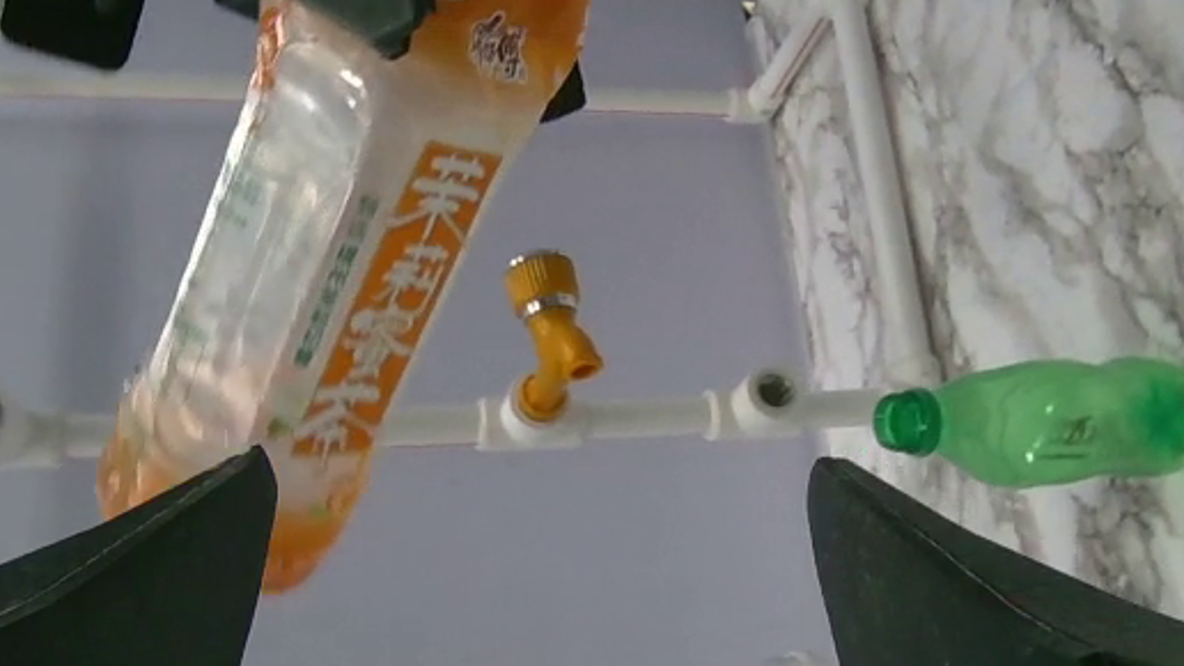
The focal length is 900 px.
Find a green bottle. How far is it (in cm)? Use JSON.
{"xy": [1056, 421], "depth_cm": 40.2}
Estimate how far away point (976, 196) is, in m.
0.594
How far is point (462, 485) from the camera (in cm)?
75.9
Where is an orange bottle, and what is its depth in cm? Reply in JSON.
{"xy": [356, 265], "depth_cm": 19.2}
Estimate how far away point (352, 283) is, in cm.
19.4
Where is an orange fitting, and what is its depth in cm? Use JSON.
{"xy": [556, 322], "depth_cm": 46.8}
